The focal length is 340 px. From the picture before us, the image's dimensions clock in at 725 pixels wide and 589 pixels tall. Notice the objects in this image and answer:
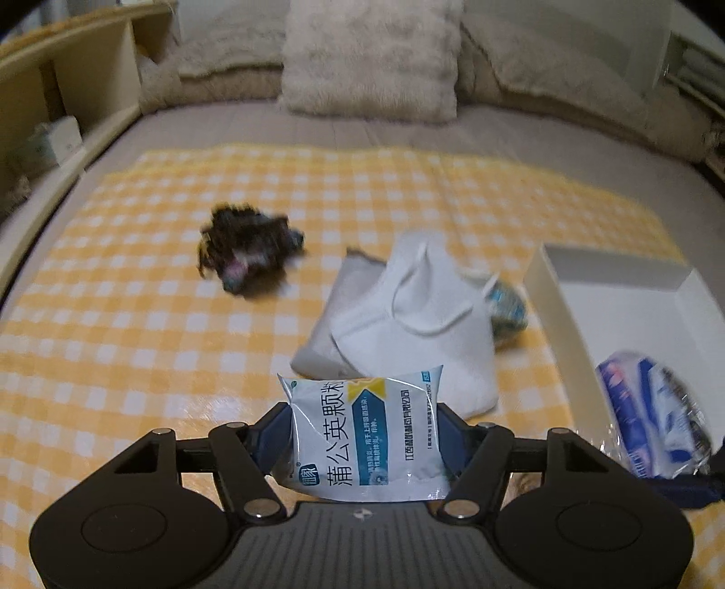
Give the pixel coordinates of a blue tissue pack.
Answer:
[653,426]

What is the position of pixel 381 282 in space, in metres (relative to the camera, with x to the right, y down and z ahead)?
(0.015, -0.037, 0.258)

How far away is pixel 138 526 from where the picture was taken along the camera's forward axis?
1.80 inches

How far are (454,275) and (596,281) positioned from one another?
0.217 metres

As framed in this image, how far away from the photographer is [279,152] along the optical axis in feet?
1.451

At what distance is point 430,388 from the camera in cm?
13.6

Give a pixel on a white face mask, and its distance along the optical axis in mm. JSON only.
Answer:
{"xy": [417, 326], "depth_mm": 249}

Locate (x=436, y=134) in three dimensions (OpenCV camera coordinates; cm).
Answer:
(13.4, -35.3, 52.5)

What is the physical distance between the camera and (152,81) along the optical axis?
1.619 ft

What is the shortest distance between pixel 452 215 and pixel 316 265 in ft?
0.596

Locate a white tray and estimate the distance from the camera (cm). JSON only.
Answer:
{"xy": [562, 317], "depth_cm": 25.2}

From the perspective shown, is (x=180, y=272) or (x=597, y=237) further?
(x=597, y=237)

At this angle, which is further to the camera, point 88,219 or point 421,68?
point 421,68

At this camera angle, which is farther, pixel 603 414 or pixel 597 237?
pixel 597 237

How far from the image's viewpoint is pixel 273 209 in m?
0.365

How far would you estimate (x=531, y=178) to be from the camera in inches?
17.82

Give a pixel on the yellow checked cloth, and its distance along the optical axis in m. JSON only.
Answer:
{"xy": [136, 317], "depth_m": 0.251}

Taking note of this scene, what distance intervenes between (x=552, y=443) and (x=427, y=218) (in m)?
0.336

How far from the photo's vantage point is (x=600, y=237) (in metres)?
0.391

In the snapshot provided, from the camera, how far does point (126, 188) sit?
1.183 feet

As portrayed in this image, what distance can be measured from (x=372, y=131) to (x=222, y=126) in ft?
0.915
